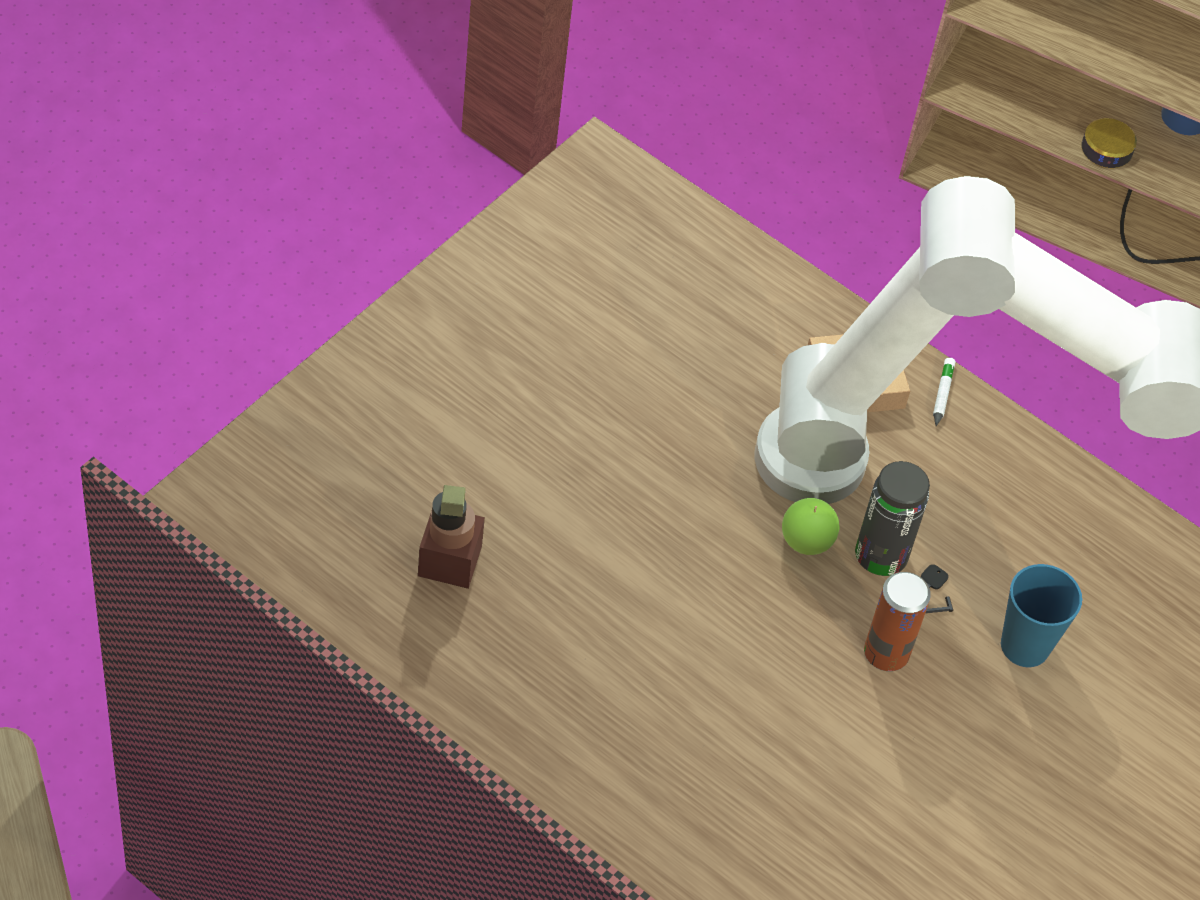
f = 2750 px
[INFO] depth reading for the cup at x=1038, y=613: 3.15 metres.
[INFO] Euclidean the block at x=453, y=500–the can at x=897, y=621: 0.51 metres.
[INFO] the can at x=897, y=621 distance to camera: 3.03 metres.
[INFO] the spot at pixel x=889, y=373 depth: 3.07 metres.
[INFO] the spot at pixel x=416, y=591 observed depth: 3.13 metres.
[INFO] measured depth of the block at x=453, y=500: 3.04 metres.
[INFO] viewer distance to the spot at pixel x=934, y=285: 2.91 metres.
